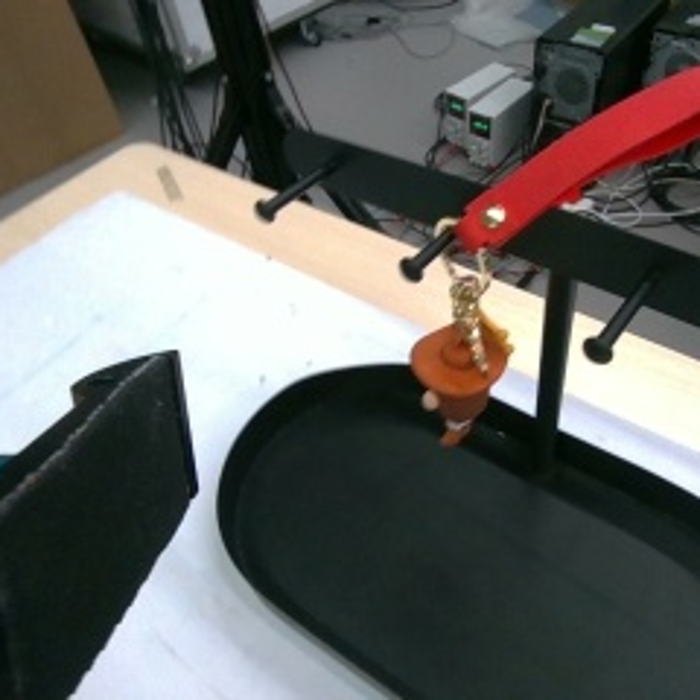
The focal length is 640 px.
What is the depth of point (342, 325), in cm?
44.4
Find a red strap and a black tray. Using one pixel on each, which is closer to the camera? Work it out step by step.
Red strap: at (666, 115), depth ≈ 18.9 cm
Black tray: at (494, 581), depth ≈ 31.8 cm
Comparison: 18.9 < 31.8
Answer: red strap
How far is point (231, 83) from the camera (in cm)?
133.5
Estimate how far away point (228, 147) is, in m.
1.329
